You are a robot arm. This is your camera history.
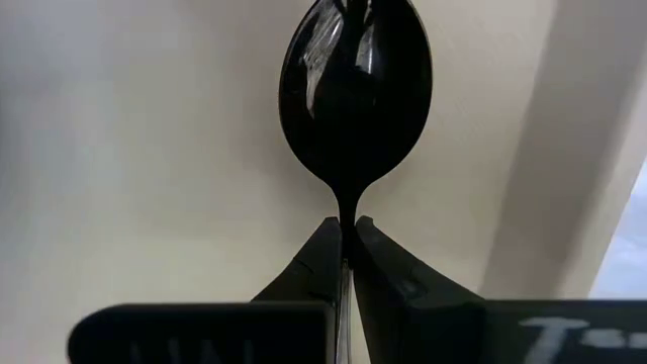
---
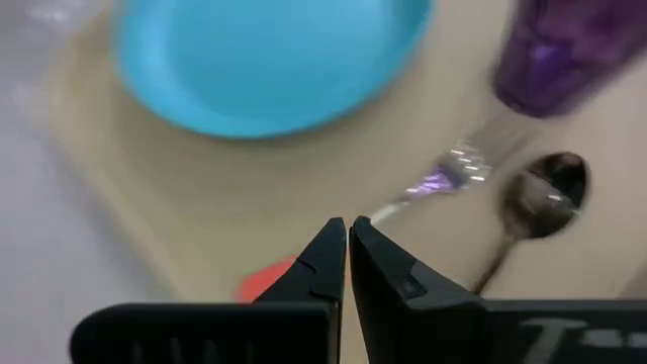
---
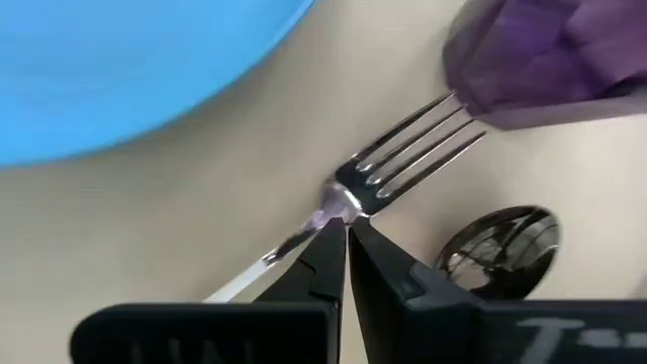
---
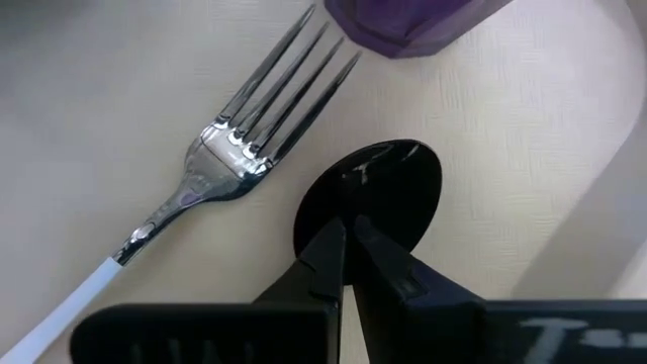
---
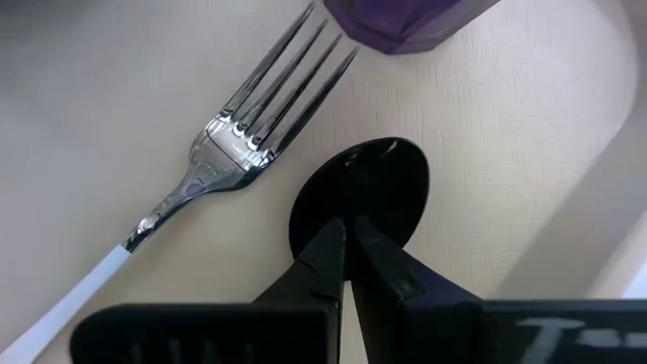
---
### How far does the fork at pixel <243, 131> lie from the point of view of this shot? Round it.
Measured from the camera, the fork at pixel <243, 131> is 12 centimeters away.

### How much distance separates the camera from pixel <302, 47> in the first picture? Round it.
Pixel <302, 47> in the first picture appears at a camera distance of 9 centimeters.

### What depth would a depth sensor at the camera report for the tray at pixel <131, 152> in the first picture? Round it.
The tray at pixel <131, 152> in the first picture has a depth from the camera of 12 centimeters.

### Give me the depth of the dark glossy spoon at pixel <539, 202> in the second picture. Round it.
The distance between the lens and the dark glossy spoon at pixel <539, 202> in the second picture is 18 centimeters.

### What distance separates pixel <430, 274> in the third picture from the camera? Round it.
As far as I can tell, pixel <430, 274> in the third picture is 7 centimeters from the camera.

